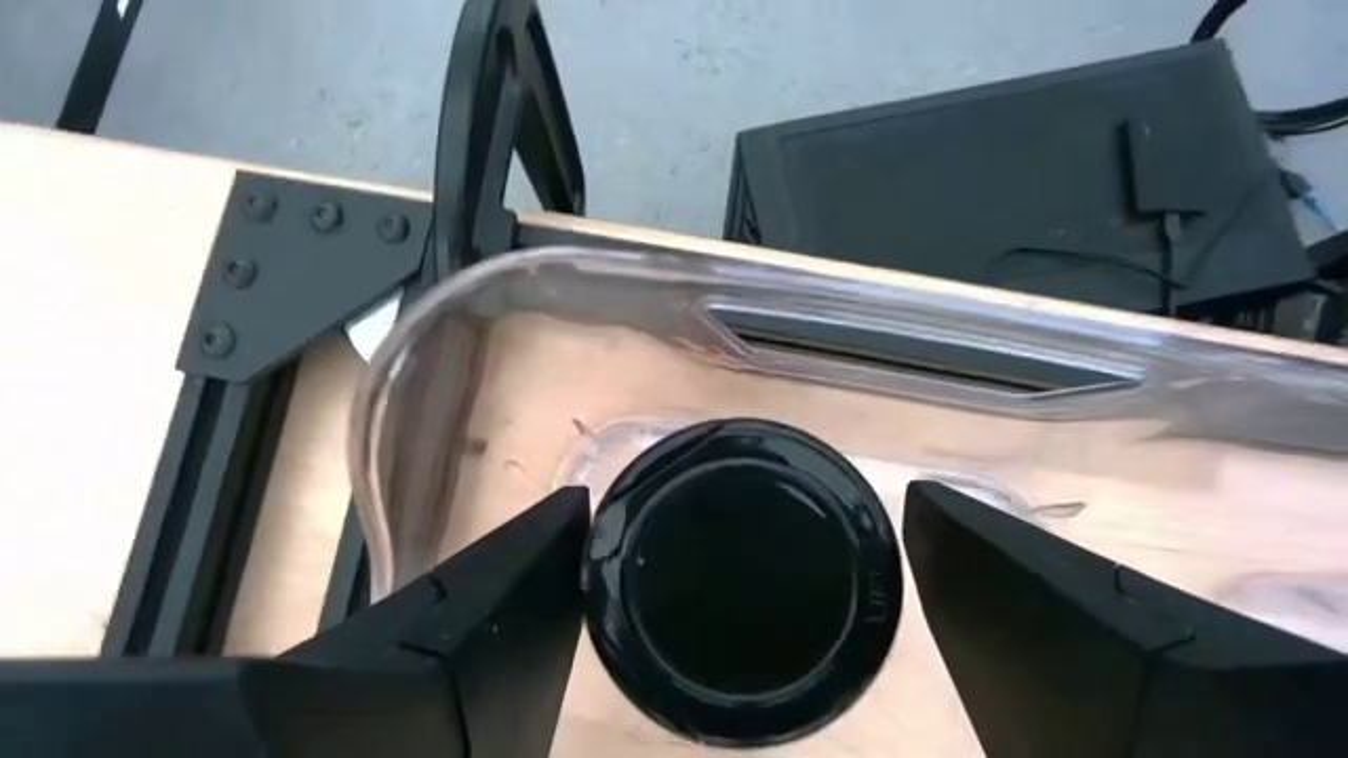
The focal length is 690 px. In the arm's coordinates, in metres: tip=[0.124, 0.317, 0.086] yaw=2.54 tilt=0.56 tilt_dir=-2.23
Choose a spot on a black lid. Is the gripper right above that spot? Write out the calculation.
Black lid: at (742, 580)
Going straight down, the gripper lands at: (742, 505)
Error right in the image: about -0.003 m
Error up in the image: about -0.010 m
Image right, in the arm's axes = (cos(yaw), sin(yaw)) = (cos(2.54), sin(2.54)) = (-0.824, 0.566)
Image up, in the arm's axes = (-sin(yaw), cos(yaw)) = (-0.566, -0.824)
Move = error right * image right + error up * image up = -0.003 * (-0.824, 0.566) + (-0.010) * (-0.566, -0.824) = (0.008, 0.007) m
Target = tip + move = (0.124, 0.317) + (0.008, 0.007) = (0.132, 0.324) m
Distance to move = sqrt(0.008^2 + 0.007^2) = 0.011 m
Lined up (within 0.02 m)? 0.011 < 0.02, so yes
